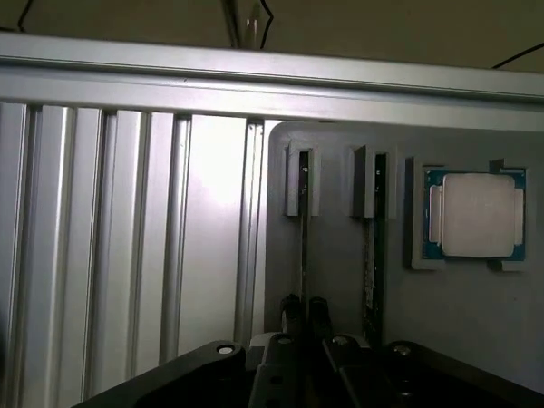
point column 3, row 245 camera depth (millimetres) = 188
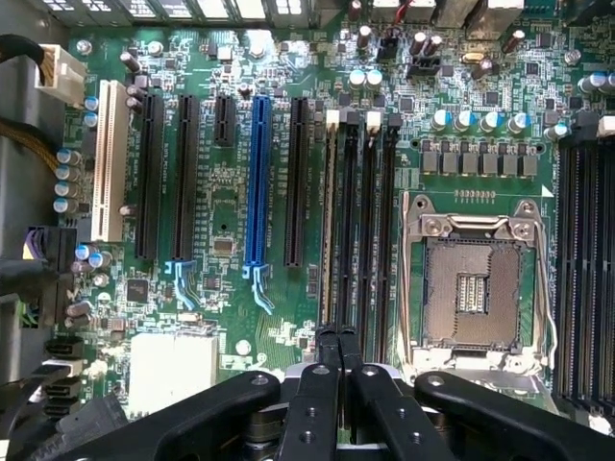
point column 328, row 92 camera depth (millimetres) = 208
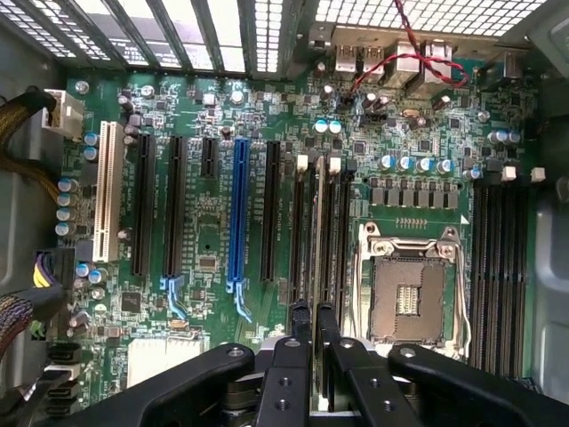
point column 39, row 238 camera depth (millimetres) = 211
